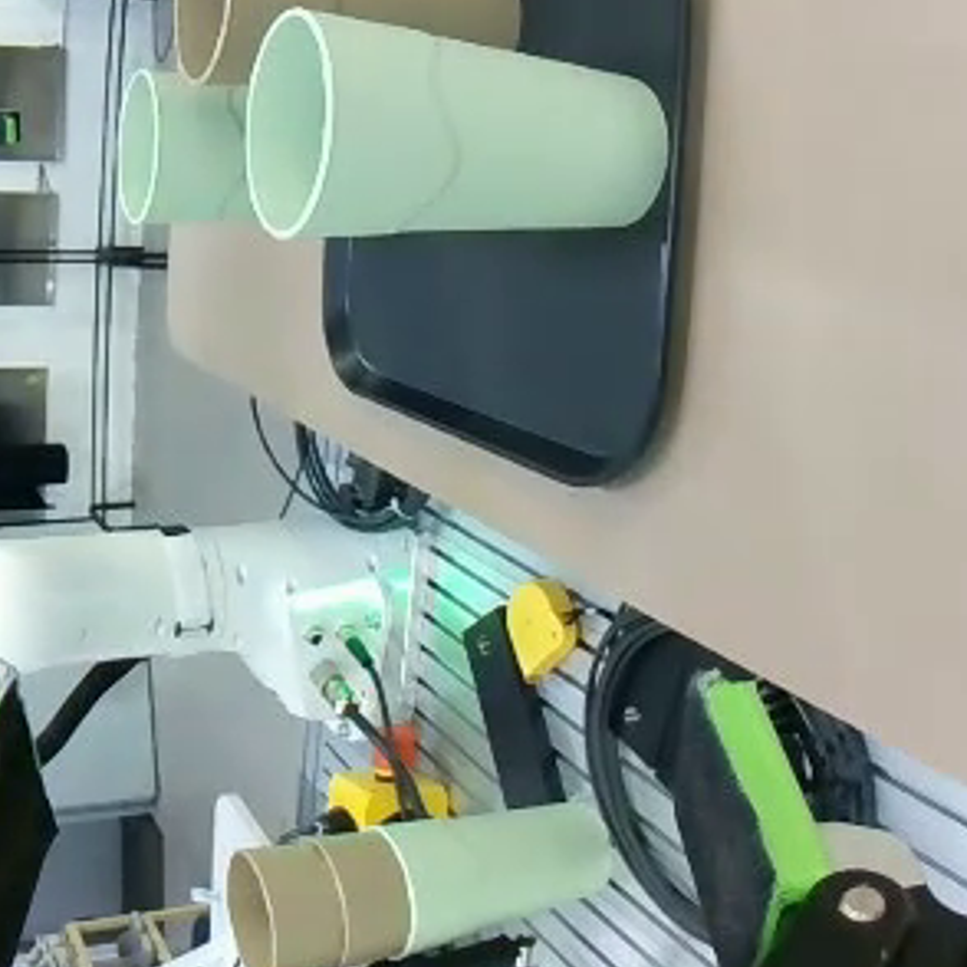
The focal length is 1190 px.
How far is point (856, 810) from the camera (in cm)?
54.8
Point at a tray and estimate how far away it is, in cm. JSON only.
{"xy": [531, 343], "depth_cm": 57.2}
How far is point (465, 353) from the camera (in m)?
0.630
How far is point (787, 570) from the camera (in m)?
0.425
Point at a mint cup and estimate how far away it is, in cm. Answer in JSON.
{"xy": [383, 129], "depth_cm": 41.1}
